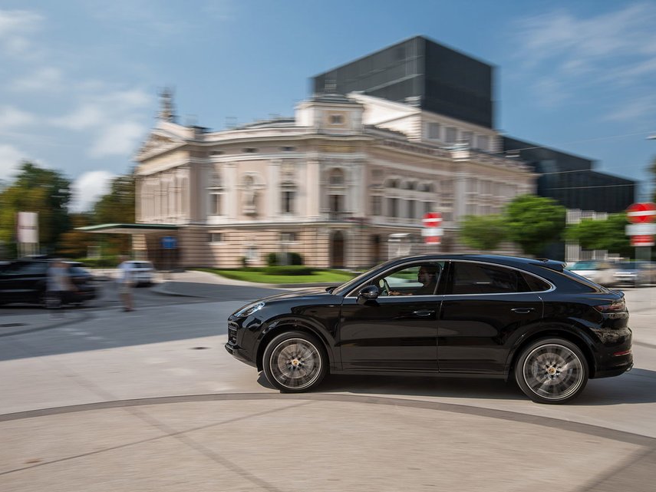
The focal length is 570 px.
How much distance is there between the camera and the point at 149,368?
8.22 m

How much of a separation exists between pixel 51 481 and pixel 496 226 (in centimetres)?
5066

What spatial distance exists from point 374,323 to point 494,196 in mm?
63088

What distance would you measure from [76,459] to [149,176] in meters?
58.9

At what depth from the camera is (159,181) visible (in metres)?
58.1

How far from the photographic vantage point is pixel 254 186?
51.6m

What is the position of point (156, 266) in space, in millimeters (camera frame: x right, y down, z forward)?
(-16233, 1952, 53575)

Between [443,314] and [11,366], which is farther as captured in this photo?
[11,366]

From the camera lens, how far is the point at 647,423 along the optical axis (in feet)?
18.1

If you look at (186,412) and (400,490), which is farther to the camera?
(186,412)

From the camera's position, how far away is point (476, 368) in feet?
20.4

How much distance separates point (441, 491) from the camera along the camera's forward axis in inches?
154

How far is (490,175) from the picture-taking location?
6542 centimetres

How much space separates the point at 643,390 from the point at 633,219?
1113 centimetres

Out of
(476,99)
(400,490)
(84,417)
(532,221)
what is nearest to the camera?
(400,490)

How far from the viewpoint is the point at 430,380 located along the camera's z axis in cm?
729

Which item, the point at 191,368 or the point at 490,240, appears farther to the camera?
the point at 490,240

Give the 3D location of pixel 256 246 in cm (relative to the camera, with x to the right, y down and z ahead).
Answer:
(-648, 6, 5154)

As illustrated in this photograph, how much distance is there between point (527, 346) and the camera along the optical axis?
6.17 metres

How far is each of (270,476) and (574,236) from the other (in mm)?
47746

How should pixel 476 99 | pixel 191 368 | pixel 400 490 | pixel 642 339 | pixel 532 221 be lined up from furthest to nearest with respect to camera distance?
pixel 476 99, pixel 532 221, pixel 642 339, pixel 191 368, pixel 400 490

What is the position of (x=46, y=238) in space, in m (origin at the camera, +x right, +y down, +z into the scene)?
(-33.46, -0.92, 67.40)

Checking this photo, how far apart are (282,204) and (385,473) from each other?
4829 centimetres
